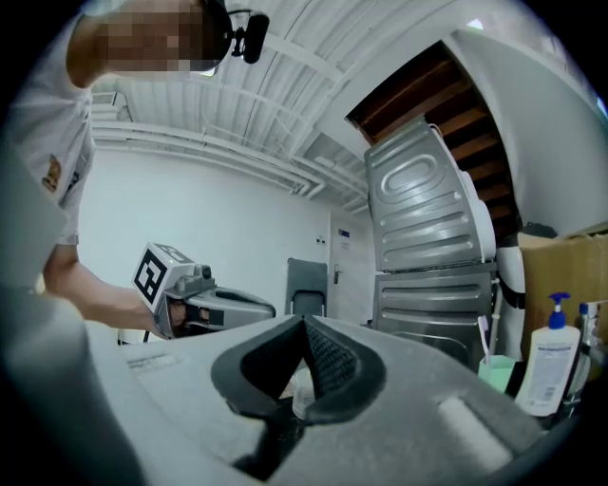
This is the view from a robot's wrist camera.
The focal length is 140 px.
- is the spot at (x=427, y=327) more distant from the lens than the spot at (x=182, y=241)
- No.
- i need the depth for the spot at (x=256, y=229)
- 1.91 meters.
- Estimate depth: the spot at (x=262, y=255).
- 1.88 meters.
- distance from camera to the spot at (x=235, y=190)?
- 1.86 meters.
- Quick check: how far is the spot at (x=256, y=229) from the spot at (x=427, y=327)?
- 1.96 meters.
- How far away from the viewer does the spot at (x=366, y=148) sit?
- 1.50 meters.
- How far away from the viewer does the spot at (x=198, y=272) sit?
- 0.18 meters.
